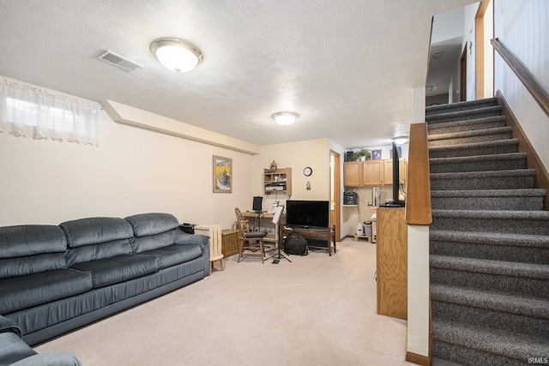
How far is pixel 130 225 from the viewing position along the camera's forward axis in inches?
133

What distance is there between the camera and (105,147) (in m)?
3.47

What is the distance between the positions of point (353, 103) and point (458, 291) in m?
2.53

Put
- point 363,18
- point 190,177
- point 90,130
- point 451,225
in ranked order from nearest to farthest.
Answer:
point 363,18 < point 451,225 < point 90,130 < point 190,177

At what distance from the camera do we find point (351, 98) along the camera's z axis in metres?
3.23

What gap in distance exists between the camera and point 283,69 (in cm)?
249

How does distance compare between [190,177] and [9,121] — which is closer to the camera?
[9,121]

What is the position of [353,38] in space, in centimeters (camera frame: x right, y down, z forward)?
(65, -118, 199)

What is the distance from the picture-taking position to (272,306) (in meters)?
2.74

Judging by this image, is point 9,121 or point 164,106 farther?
point 164,106

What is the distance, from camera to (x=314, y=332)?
2.22 metres

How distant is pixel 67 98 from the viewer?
308cm

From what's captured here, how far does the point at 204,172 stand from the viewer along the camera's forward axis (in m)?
5.03

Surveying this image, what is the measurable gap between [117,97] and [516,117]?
186 inches

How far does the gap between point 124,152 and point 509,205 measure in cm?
466

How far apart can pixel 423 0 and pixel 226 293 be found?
3374mm

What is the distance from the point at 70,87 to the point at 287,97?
2619 mm

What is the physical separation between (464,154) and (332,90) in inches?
66.7

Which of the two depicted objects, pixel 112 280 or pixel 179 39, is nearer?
pixel 179 39

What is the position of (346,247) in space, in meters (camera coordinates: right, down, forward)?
(1.70, 1.51, 5.75)

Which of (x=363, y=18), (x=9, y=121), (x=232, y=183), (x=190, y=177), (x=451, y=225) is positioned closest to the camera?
(x=363, y=18)

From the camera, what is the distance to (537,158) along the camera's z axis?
2.22 meters

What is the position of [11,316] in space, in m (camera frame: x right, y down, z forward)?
(-2.04, 1.04, 1.89)
